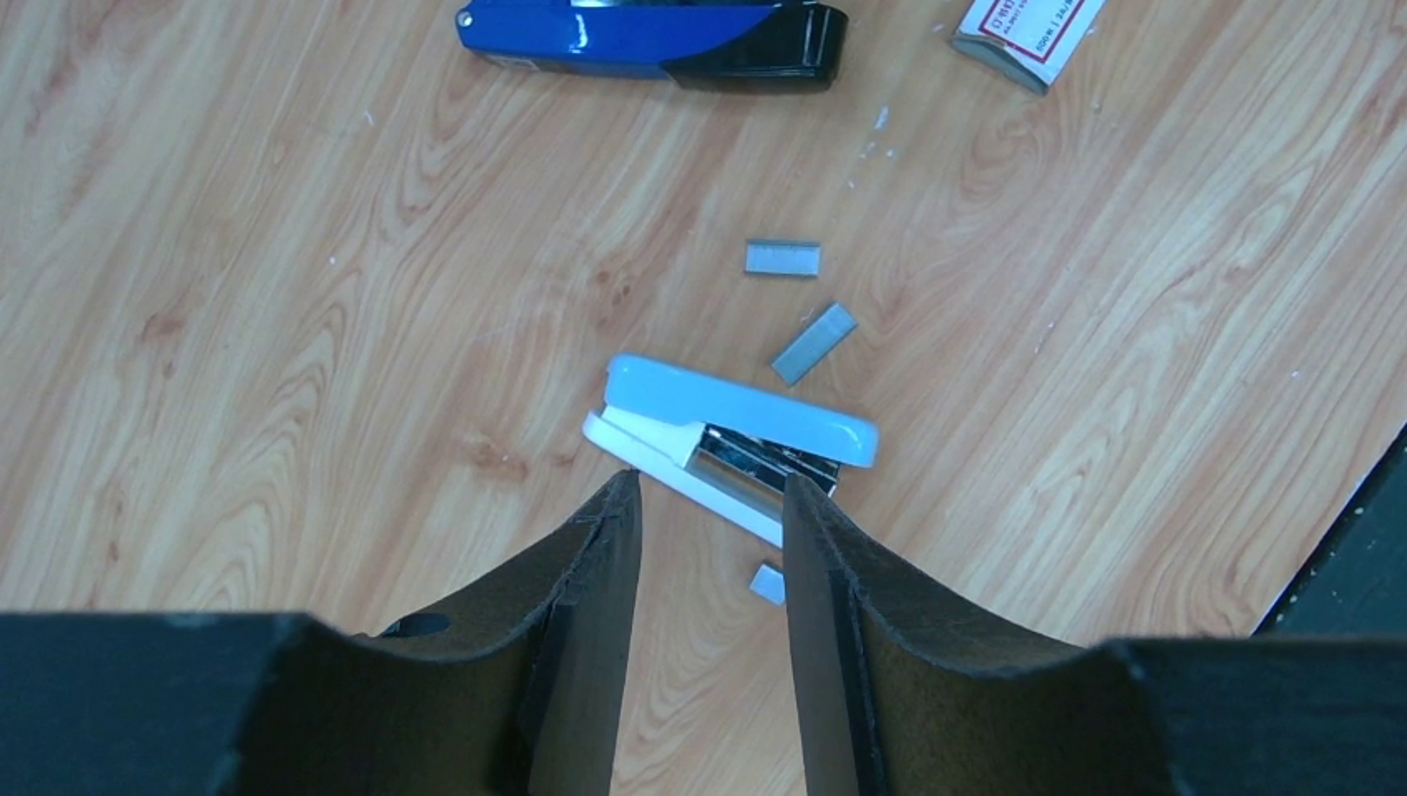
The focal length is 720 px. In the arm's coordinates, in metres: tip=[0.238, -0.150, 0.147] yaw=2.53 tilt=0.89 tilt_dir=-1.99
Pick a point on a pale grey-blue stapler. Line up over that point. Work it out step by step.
Pale grey-blue stapler: at (737, 415)
Going straight down, the gripper lands at: (780, 447)
Error right in the image: about -0.015 m
Error up in the image: about 0.011 m
Image right, in the arm's axes = (cos(yaw), sin(yaw)) = (cos(2.53), sin(2.53)) = (-0.819, 0.574)
Image up, in the arm's axes = (-sin(yaw), cos(yaw)) = (-0.574, -0.819)
Move = error right * image right + error up * image up = -0.015 * (-0.819, 0.574) + 0.011 * (-0.574, -0.819) = (0.006, -0.018) m
New position = tip + move = (0.238, -0.150) + (0.006, -0.018) = (0.244, -0.168) m
Distance to move = sqrt(0.006^2 + (-0.018)^2) = 0.019 m
Already lined up (within 0.02 m)? 0.019 < 0.02, so yes
